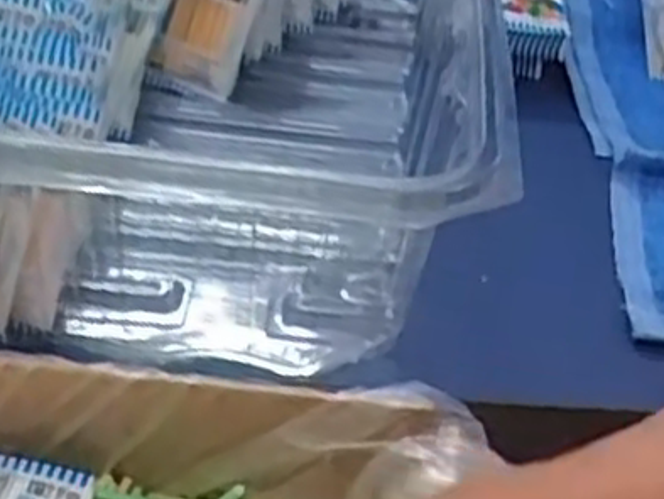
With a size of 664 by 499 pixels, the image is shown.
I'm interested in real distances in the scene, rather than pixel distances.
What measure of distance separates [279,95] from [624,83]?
217 mm

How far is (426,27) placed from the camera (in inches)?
26.62

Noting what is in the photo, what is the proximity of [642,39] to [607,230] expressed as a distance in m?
0.206

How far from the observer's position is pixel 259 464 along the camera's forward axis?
17.54 inches

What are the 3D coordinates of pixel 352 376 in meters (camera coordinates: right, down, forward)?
(0.010, 0.054, 0.490)

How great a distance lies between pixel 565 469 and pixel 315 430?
118 millimetres

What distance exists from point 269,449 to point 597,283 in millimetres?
194

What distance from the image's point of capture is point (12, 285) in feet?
1.569

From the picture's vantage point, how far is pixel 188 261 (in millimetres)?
525

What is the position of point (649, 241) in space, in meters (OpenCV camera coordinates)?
(0.168, -0.004, 0.573)

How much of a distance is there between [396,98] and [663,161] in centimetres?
16.2

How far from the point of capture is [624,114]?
65.6 cm

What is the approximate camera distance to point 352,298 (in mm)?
521

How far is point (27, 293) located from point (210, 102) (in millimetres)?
205

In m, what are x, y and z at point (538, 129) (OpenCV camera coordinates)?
(0.123, -0.071, 0.646)

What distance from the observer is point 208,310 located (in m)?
0.517

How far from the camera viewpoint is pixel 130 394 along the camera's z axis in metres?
0.438

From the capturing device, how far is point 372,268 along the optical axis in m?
0.525
